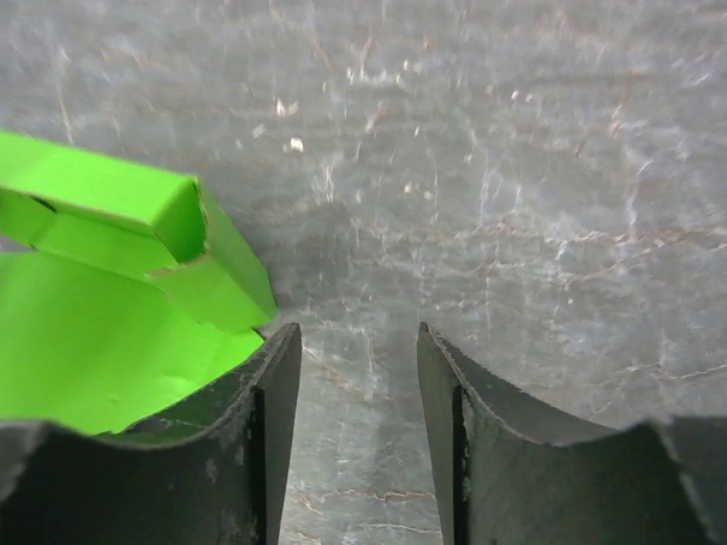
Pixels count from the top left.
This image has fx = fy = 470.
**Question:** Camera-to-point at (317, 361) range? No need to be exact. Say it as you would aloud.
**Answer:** Eight inches

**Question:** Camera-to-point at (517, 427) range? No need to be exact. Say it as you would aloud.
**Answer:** Three inches

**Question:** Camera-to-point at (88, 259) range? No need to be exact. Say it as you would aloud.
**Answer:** Nine inches

